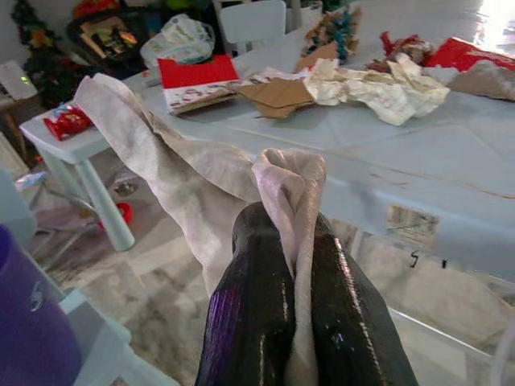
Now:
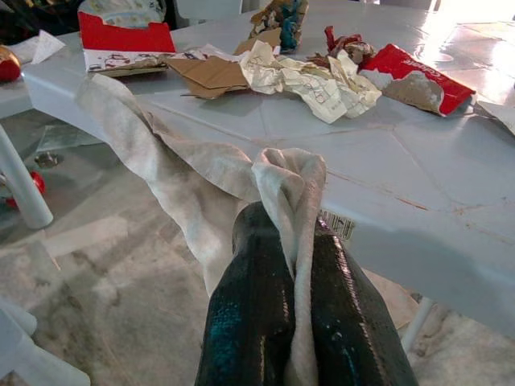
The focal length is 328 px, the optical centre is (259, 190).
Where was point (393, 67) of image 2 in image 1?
[457, 61]
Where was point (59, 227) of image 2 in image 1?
[140, 249]
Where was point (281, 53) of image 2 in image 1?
[340, 66]
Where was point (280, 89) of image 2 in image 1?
[344, 99]
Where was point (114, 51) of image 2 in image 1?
[188, 87]
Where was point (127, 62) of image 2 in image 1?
[200, 94]
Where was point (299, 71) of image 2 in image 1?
[362, 81]
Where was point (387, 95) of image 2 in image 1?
[454, 89]
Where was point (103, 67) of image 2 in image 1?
[181, 102]
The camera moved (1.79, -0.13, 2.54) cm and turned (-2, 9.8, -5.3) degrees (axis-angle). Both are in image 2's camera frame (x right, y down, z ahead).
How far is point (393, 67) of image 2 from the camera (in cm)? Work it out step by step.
Same point in image 1: (457, 61)
Lens distortion: small
Without the rotation = (457, 61) rotated by (2, -9.8, 5.3) degrees = (399, 74)
Parallax in y = 74 - 67 = 7 px, too small to triangulate
Depth by eye ≈ 35.5 cm
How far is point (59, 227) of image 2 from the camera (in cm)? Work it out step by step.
Same point in image 1: (140, 249)
Lens distortion: small
Without the rotation = (140, 249) rotated by (2, -9.8, 5.3) degrees = (68, 227)
Parallax in x = 68 - 59 = 9 px, too small to triangulate
Depth by eye ≈ 114.1 cm
